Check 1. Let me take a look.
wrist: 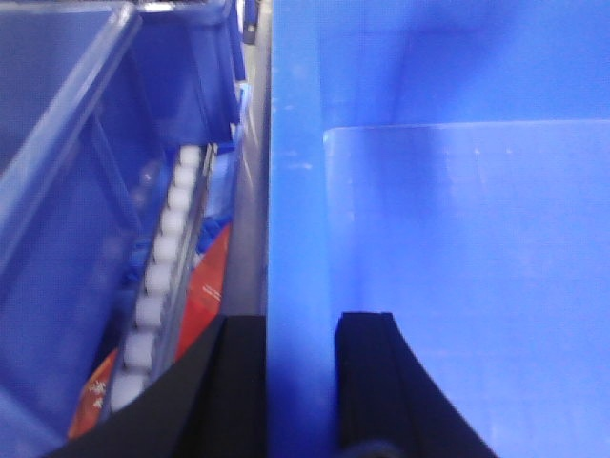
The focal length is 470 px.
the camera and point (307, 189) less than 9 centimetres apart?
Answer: no
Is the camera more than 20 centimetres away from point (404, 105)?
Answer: yes
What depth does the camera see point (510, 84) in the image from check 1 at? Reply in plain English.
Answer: Looks like 30.1 centimetres.
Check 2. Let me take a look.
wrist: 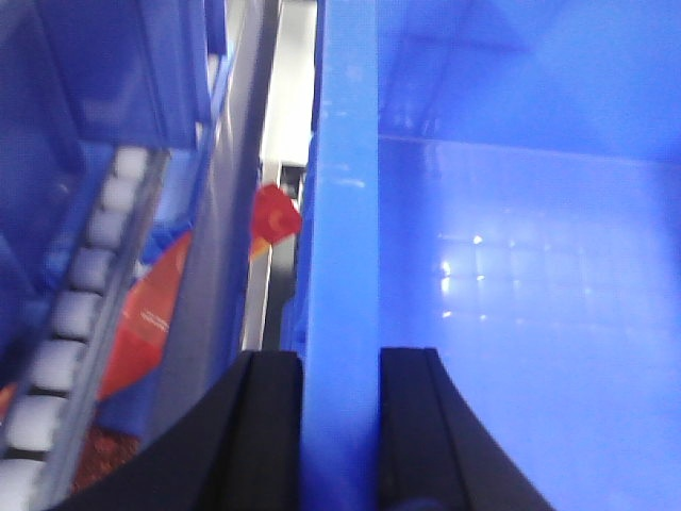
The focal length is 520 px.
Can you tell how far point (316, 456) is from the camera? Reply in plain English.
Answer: I'd estimate 9.1 centimetres.
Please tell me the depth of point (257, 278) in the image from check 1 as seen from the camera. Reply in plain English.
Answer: I'd say 38.7 centimetres.
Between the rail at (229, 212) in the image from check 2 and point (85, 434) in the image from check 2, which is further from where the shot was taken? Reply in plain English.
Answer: That's the rail at (229, 212) in the image from check 2.
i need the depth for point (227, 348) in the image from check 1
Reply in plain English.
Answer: Maybe 10.1 centimetres.
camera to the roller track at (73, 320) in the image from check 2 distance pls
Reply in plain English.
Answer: I'd say 36.7 centimetres.
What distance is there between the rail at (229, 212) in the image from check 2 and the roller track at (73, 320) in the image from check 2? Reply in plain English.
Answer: Approximately 13.0 centimetres.
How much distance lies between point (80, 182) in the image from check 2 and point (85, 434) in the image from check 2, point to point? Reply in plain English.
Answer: Roughly 19.9 centimetres.
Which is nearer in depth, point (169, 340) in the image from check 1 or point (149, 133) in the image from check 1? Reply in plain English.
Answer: That would be point (169, 340) in the image from check 1.
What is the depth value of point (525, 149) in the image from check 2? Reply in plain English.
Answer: The camera is 31.8 centimetres from point (525, 149) in the image from check 2.
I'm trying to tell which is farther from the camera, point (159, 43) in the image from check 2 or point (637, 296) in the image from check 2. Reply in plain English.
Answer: Probably point (159, 43) in the image from check 2.
